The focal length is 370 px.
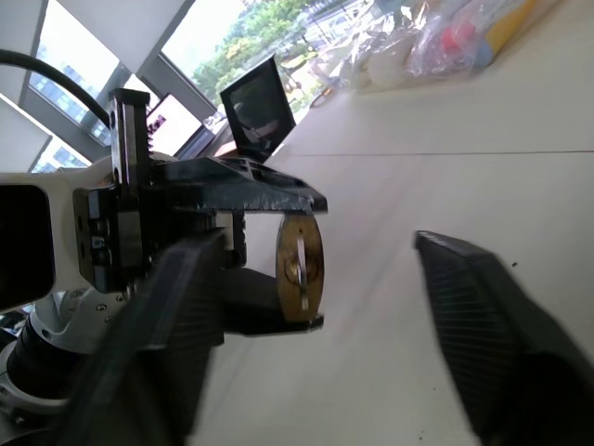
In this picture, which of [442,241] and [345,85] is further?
[345,85]

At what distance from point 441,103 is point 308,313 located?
1.132 ft

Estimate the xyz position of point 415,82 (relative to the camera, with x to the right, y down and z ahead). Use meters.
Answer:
(0.148, -0.169, 0.436)

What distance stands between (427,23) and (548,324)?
0.454m

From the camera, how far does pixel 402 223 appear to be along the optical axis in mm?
307

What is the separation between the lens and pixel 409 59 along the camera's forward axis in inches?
17.05

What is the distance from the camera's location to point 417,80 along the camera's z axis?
16.88 inches

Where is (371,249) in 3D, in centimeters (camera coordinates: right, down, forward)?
(6.8, 2.2, 31.3)

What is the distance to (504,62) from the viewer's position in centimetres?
34.9

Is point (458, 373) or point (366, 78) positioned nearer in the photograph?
point (458, 373)

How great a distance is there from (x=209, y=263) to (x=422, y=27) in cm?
45.4

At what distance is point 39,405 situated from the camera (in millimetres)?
229

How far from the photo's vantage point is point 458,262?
78 millimetres

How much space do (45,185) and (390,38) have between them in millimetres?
468

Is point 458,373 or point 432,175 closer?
point 458,373

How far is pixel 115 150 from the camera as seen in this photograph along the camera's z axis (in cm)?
13.7

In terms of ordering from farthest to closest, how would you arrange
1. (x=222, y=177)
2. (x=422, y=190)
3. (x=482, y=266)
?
(x=422, y=190) → (x=222, y=177) → (x=482, y=266)

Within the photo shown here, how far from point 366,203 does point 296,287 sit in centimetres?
26.3

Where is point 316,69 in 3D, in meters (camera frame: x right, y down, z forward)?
(0.042, -0.273, 0.647)

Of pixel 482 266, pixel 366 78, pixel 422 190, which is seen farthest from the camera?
pixel 366 78

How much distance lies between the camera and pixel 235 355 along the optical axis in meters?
0.353

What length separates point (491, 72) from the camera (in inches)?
13.92
